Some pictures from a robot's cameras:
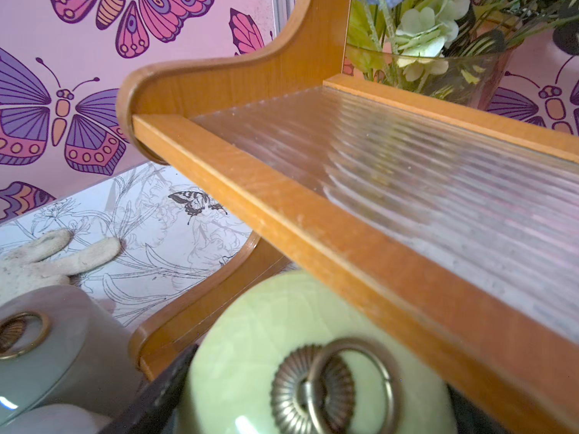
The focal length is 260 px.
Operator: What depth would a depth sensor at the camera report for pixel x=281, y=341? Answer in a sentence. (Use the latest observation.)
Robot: Relative to the camera, pixel x=281, y=341 sits at a depth of 7.6 cm.
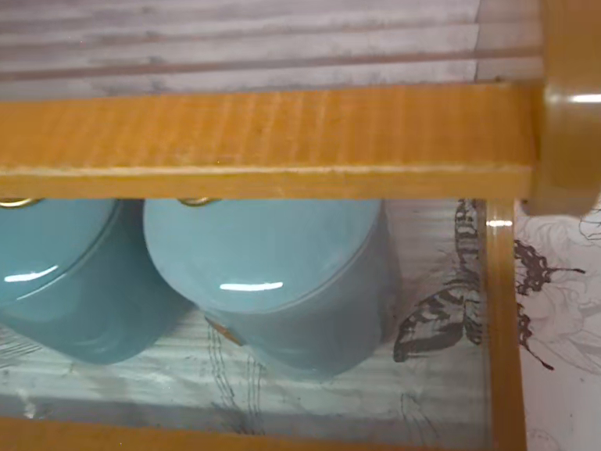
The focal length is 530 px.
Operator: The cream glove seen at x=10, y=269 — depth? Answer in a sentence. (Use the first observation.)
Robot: The camera sees the cream glove seen at x=10, y=269 at a depth of 29.5 cm.
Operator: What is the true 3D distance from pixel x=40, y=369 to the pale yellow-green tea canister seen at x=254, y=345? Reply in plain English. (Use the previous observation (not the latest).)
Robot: Straight-line distance, pixel x=40, y=369 to the pale yellow-green tea canister seen at x=254, y=345: 13.9 cm.
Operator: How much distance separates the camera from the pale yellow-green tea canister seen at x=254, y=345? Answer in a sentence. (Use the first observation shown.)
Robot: The pale yellow-green tea canister seen at x=254, y=345 is at a depth of 7.8 cm.
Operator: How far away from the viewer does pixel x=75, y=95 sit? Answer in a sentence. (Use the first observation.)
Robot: Seen from the camera, pixel x=75, y=95 lies at a depth of 39.9 cm.
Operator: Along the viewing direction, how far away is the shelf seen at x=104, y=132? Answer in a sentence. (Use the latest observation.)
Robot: The shelf seen at x=104, y=132 has a depth from the camera of 11.3 cm.
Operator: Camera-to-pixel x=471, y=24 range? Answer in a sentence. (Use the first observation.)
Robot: The camera sees pixel x=471, y=24 at a depth of 20.1 cm.
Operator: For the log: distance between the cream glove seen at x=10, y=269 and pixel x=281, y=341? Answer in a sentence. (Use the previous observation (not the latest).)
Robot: The estimated distance from pixel x=281, y=341 to the cream glove seen at x=10, y=269 is 35.8 cm.
